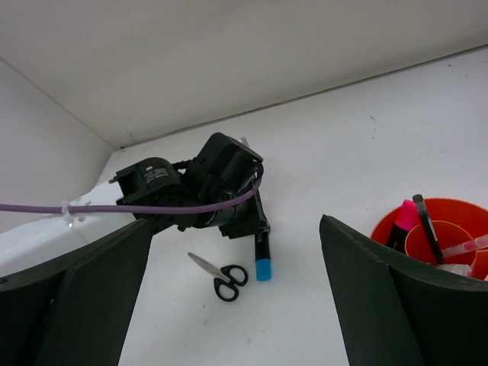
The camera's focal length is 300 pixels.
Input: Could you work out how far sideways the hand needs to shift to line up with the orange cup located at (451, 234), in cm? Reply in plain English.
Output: To line the gripper up with the orange cup located at (451, 234), it needs to move 22.4 cm to the right.
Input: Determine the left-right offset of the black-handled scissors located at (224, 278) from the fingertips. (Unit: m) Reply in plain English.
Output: Laterally, the black-handled scissors located at (224, 278) lies away from the gripper tips by 0.032 m to the left.
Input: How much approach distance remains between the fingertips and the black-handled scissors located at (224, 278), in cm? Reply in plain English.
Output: The approach-axis offset between the TCP and the black-handled scissors located at (224, 278) is 13.7 cm.
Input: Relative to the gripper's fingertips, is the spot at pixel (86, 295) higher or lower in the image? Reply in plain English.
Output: In the image, the spot at pixel (86, 295) appears lower than the gripper's fingertips.
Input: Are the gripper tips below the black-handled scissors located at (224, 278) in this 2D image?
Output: No.
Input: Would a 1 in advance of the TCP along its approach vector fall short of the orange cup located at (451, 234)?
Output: yes
